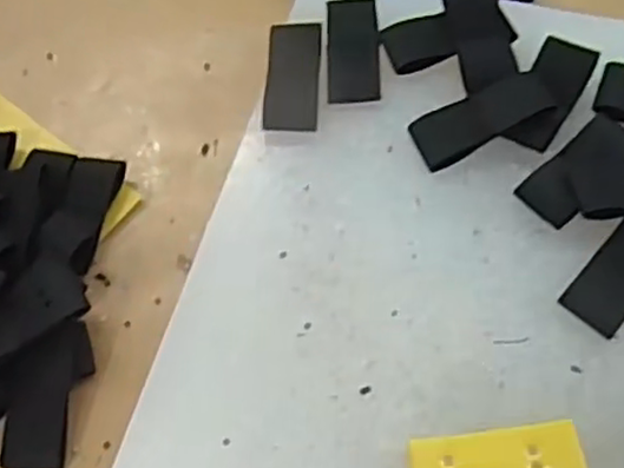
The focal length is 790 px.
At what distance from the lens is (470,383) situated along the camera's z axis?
303 mm

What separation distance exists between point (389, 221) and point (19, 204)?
0.578ft

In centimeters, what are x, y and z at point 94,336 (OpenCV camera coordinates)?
(-9.8, 4.6, 36.1)

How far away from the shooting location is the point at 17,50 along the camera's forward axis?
1.463 feet

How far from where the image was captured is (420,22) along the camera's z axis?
1.258 feet

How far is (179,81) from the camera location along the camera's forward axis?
1.410ft

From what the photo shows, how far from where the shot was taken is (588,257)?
321 mm

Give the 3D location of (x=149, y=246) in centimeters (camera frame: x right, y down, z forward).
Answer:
(-7.8, 0.6, 38.2)

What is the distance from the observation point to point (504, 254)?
32.9 cm

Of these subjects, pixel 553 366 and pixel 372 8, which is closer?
pixel 553 366

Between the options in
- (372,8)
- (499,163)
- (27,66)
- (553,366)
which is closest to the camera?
(553,366)

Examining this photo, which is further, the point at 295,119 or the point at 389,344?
the point at 295,119

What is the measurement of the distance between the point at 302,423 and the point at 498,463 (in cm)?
7.4

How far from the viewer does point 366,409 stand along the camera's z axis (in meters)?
0.302

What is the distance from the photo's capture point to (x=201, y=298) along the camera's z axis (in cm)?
32.8

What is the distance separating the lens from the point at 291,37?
38.5 cm

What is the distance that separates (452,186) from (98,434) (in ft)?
0.612

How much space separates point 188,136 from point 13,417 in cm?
16.1

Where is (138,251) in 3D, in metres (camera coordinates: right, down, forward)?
(-0.083, 0.008, 0.381)

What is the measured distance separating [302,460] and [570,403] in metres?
0.103

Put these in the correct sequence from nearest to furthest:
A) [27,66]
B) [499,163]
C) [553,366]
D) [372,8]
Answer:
[553,366], [499,163], [372,8], [27,66]

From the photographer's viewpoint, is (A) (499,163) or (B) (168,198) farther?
(B) (168,198)

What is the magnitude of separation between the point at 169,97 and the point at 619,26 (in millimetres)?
232
